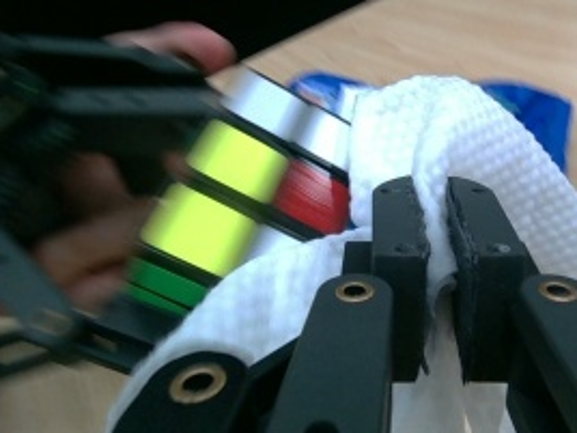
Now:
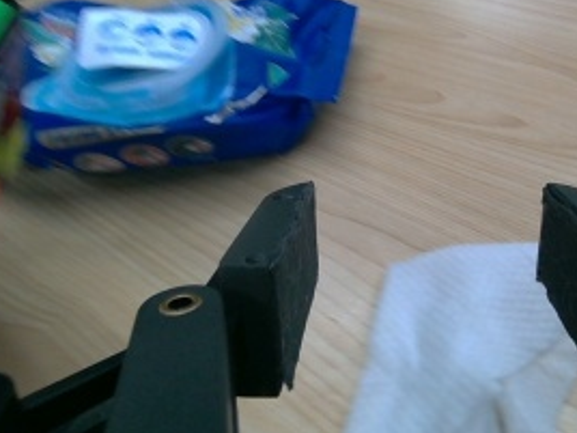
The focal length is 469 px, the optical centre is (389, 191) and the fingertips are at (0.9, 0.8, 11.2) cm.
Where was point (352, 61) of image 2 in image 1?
[569, 156]
